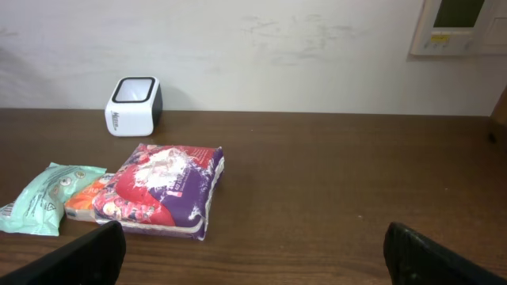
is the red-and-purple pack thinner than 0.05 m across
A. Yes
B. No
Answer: B.
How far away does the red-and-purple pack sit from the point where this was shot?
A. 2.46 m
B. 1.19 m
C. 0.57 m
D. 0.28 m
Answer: D.
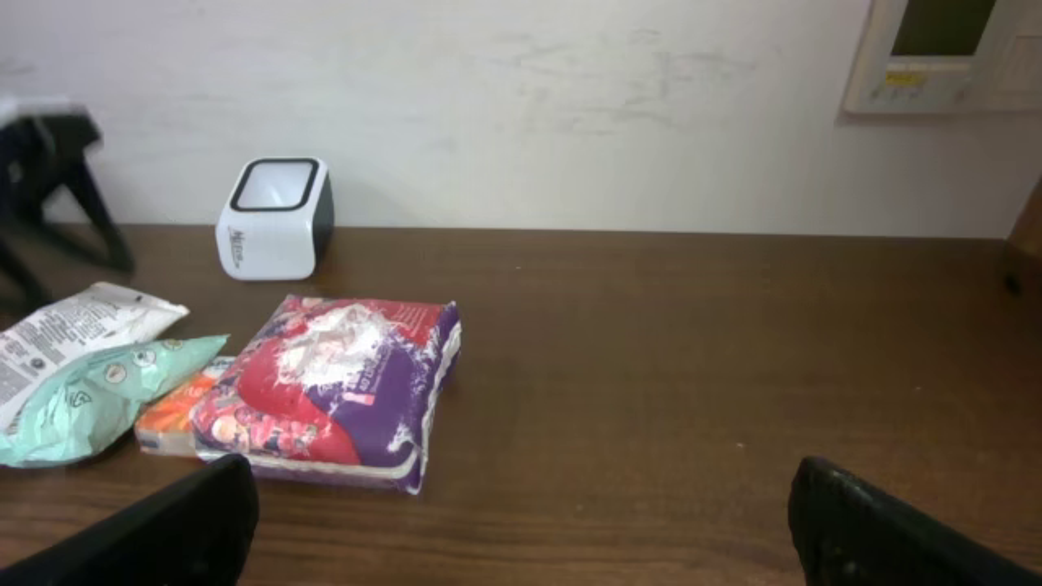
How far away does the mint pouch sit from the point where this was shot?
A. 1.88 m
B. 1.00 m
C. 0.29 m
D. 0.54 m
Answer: C.
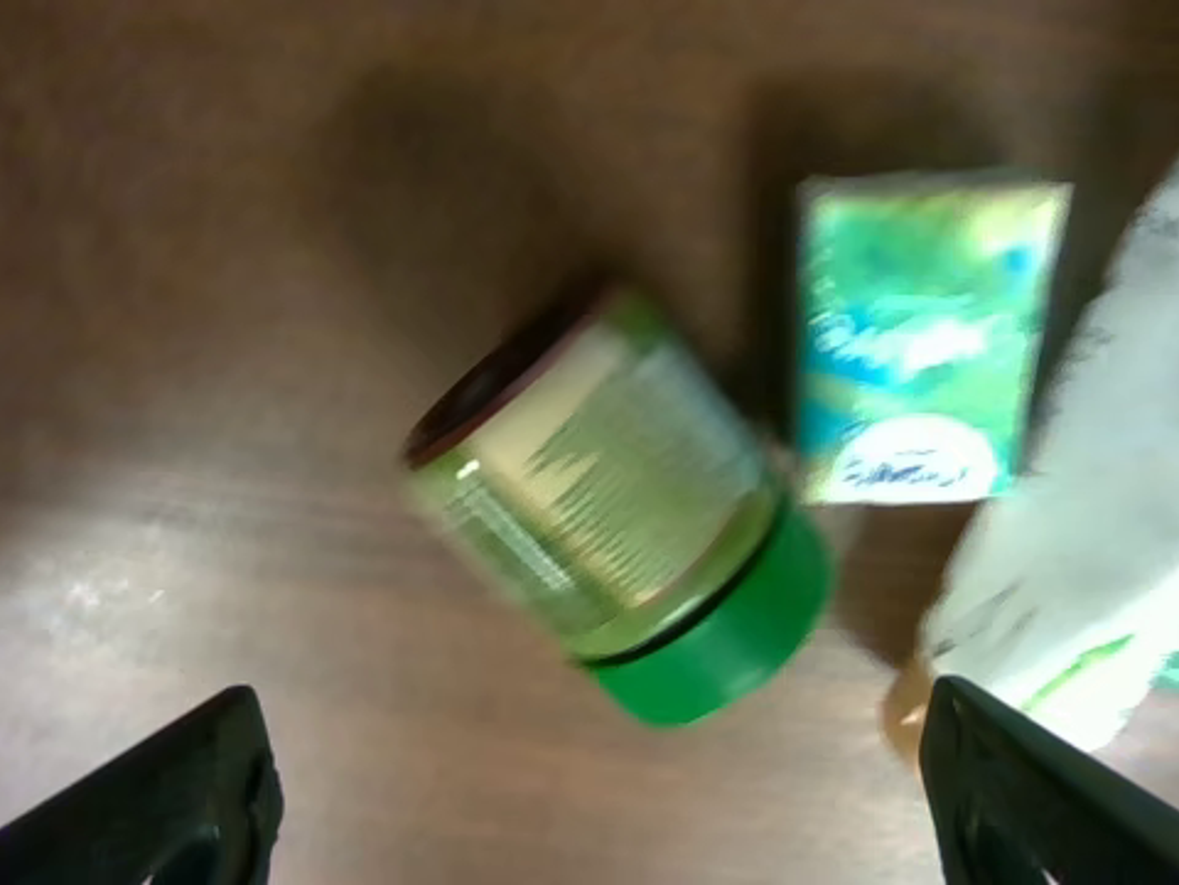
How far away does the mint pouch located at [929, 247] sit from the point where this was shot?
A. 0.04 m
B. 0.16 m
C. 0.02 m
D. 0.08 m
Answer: B.
